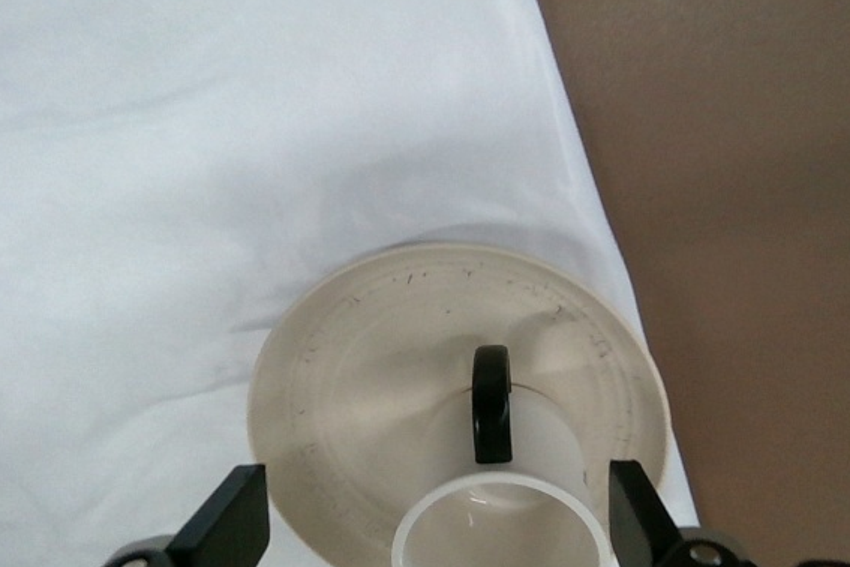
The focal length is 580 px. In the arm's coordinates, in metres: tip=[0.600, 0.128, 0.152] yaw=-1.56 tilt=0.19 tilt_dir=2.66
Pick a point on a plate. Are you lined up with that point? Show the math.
Plate: pixel (371, 351)
Where the gripper would land: (479, 296)
Offset right in the image ≈ -0.060 m
Offset up in the image ≈ -0.033 m
Image right, in the arm's axes = (cos(yaw), sin(yaw)) = (cos(-1.56), sin(-1.56)) = (0.011, -1.000)
Image up, in the arm's axes = (-sin(yaw), cos(yaw)) = (1.000, 0.011)
Move = offset right × image right + offset up × image up = -0.060 × (0.011, -1.000) + (-0.033) × (1.000, 0.011) = (-0.034, 0.060) m
Target = tip + move = (0.600, 0.128) + (-0.034, 0.060) = (0.566, 0.188) m
Length of the move = √((-0.034)² + 0.060²) = 0.069 m
Lined up (within 0.02 m)? 0.069 ≥ 0.02, so no
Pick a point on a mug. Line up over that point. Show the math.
Mug: pixel (502, 537)
Where the gripper would land: (479, 296)
Offset right in the image ≈ 0.014 m
Offset up in the image ≈ -0.137 m
Image right, in the arm's axes = (cos(yaw), sin(yaw)) = (cos(-1.56), sin(-1.56)) = (0.011, -1.000)
Image up, in the arm's axes = (-sin(yaw), cos(yaw)) = (1.000, 0.011)
Move = offset right × image right + offset up × image up = 0.014 × (0.011, -1.000) + (-0.137) × (1.000, 0.011) = (-0.137, -0.016) m
Target = tip + move = (0.600, 0.128) + (-0.137, -0.016) = (0.463, 0.112) m
Length of the move = √((-0.137)² + (-0.016)²) = 0.138 m
Lined up to begin with (within 0.02 m)? 0.138 ≥ 0.02, so no
